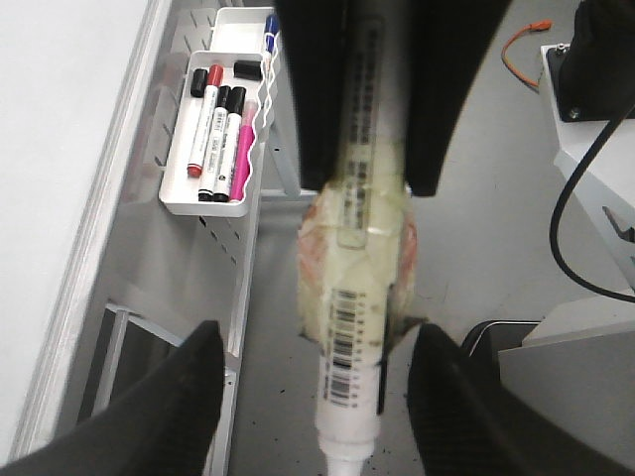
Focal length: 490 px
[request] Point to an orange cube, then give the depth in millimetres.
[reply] can't see any orange cube
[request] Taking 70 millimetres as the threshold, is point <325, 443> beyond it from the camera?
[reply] yes
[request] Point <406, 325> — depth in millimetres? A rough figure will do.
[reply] 109 millimetres
